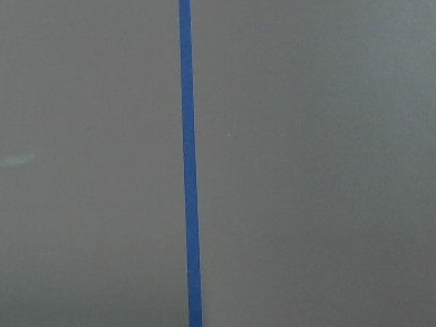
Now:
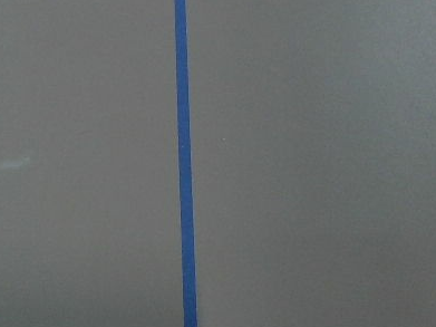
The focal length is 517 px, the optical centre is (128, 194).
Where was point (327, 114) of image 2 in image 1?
[332, 110]
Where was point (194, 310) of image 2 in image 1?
[199, 307]
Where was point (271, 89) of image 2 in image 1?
[276, 85]
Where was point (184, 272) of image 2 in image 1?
[189, 269]
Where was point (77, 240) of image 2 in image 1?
[82, 237]
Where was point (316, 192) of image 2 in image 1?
[321, 188]
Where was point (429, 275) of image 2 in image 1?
out of view
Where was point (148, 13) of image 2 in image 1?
[153, 10]
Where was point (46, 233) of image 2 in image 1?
[50, 230]
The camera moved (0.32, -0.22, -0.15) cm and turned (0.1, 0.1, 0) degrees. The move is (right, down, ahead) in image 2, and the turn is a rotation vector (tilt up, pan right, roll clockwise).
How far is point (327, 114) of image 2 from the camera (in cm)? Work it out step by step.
Same point in image 1: (332, 110)
Lens distortion: small
Corrected for the turn = (332, 110) rotated by (-0.1, -0.1, 0) degrees = (331, 111)
Disparity in x = 331 − 327 = 4 px, too small to triangulate
Depth ≈ 44.1 cm
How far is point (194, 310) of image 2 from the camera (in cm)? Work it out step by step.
Same point in image 1: (199, 307)
Lens distortion: small
Corrected for the turn = (199, 307) rotated by (-0.1, -0.1, 0) degrees = (198, 308)
Disparity in x = 198 − 194 = 4 px, too small to triangulate
Depth ≈ 40.0 cm
